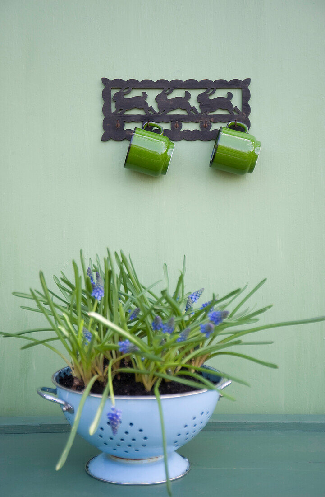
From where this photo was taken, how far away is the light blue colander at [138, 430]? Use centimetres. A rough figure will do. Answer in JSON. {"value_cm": 92}
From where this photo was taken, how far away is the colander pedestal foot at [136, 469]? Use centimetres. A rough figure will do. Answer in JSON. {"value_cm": 98}
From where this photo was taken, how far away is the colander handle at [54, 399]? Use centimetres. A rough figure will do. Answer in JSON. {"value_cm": 96}
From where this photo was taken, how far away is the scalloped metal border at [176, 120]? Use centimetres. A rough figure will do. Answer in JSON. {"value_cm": 124}
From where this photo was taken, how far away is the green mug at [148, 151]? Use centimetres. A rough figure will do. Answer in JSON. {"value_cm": 117}
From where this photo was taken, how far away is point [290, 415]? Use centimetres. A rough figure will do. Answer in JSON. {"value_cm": 124}
